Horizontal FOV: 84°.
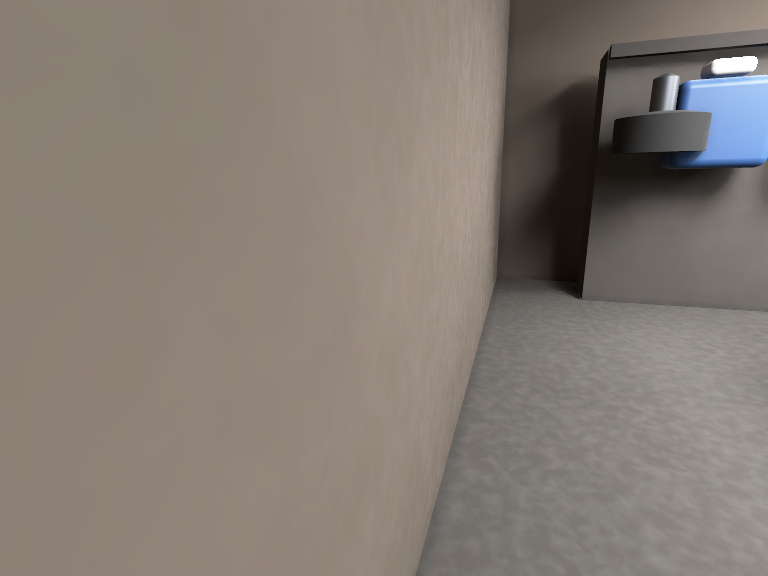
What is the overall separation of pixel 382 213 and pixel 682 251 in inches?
110.19

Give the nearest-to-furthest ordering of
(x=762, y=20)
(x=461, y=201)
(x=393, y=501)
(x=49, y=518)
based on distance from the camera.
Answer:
(x=49, y=518)
(x=393, y=501)
(x=461, y=201)
(x=762, y=20)

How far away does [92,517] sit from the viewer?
0.202 metres

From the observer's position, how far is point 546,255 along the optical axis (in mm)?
3396

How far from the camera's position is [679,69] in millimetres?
2432

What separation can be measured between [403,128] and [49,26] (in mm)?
536

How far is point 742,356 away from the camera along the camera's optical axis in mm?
2025

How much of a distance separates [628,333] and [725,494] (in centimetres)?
124.7

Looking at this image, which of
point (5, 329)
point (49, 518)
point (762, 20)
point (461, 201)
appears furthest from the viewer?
point (762, 20)

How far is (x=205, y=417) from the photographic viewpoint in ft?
0.894

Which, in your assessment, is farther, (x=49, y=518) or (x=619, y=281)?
(x=619, y=281)

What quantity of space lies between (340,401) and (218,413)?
0.215 m

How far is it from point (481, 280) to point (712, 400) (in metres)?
1.054

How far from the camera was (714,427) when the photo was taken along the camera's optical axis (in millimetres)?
1491

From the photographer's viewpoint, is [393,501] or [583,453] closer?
[393,501]

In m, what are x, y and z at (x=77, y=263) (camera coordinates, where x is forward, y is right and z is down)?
(0.188, -0.135, -0.011)

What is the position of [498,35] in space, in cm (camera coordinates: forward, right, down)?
(225.0, 60.6, -133.5)

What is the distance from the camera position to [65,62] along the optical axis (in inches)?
7.00

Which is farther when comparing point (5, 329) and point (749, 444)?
point (749, 444)

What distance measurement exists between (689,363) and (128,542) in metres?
2.342

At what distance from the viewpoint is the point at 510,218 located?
3406 mm

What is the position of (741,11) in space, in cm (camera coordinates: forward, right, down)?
(265.8, 223.3, -172.7)

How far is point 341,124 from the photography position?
17.40 inches
